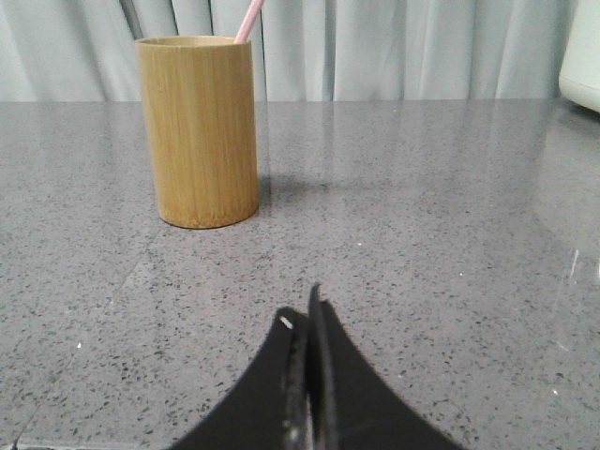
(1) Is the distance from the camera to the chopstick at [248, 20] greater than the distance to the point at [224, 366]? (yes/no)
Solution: Yes
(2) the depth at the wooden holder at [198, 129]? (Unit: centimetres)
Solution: 31.4 cm, roughly.
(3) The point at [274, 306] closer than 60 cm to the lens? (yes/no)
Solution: Yes
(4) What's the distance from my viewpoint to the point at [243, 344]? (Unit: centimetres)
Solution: 23.5 cm.
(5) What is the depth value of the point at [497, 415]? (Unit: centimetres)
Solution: 19.3 cm.
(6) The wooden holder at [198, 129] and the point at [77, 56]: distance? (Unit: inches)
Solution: It comes to 21.1 in.
